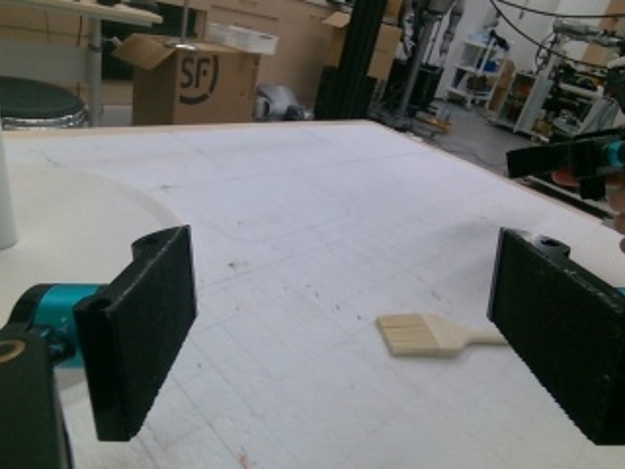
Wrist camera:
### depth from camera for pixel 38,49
164.5 centimetres

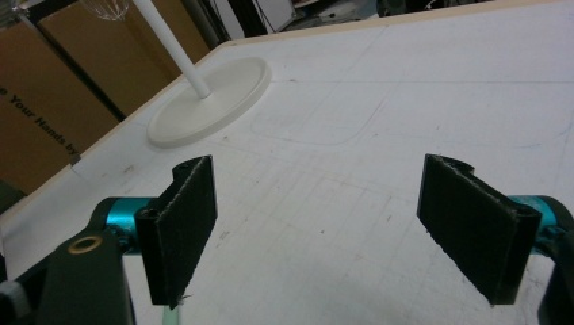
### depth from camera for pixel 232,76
46.2 centimetres

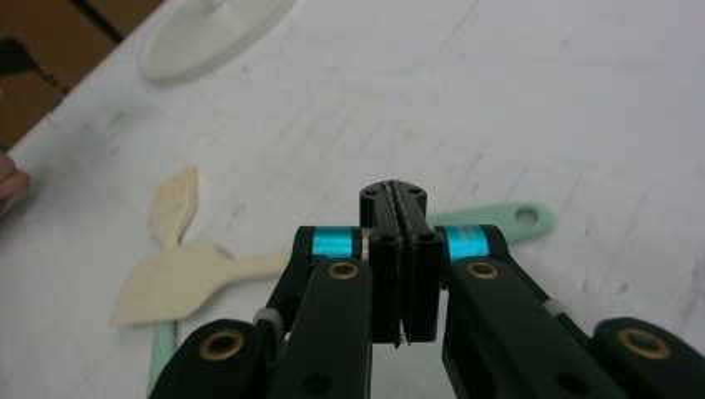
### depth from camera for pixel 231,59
31.1 centimetres

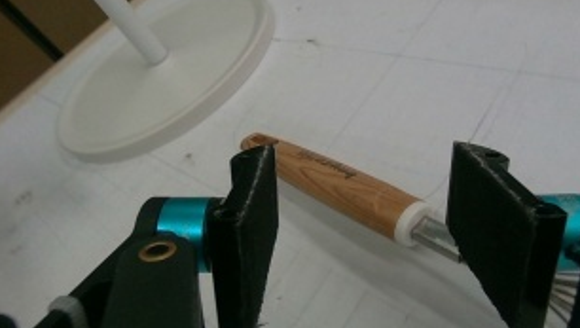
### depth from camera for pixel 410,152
19.6 centimetres

